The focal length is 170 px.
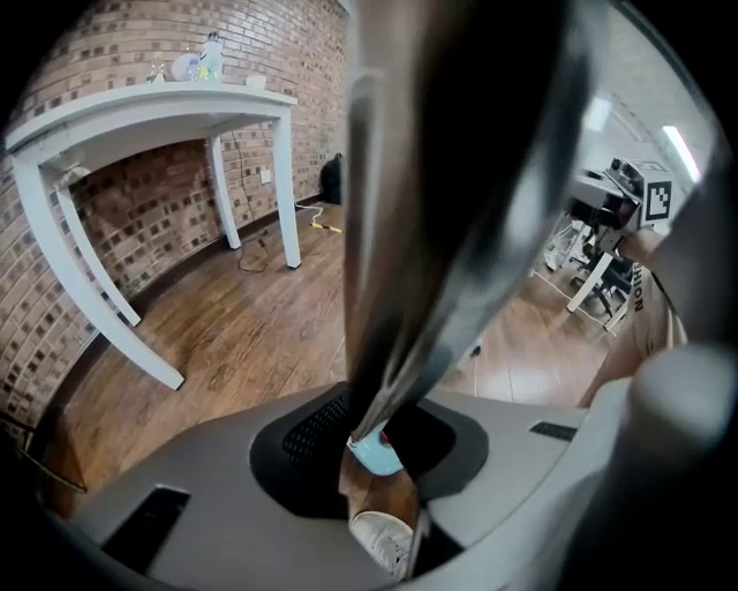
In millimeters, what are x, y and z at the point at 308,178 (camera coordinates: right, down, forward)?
(-574, -1128, 1517)

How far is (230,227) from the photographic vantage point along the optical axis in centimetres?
87.2

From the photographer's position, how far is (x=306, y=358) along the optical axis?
1.788 feet

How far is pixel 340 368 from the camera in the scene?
0.537m

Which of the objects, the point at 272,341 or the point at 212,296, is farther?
the point at 212,296

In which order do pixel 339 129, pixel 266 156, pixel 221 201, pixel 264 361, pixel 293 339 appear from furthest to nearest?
1. pixel 339 129
2. pixel 266 156
3. pixel 221 201
4. pixel 293 339
5. pixel 264 361

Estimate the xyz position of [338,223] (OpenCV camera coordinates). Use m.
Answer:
(-0.232, -0.572, 1.405)

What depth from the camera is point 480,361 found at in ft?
1.994

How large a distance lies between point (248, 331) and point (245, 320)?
0.064m

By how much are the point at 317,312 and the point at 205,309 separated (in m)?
0.517

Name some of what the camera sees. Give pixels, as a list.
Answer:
- white shoe (386,543)

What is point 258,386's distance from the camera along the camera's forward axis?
447 mm

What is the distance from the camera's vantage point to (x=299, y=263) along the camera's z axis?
0.896 metres

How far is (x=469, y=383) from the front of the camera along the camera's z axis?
537mm

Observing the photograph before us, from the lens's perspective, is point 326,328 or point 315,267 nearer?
point 326,328

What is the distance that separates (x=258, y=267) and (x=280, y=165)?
536mm

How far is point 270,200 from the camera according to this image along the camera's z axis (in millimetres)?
1187

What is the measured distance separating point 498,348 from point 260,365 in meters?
0.979
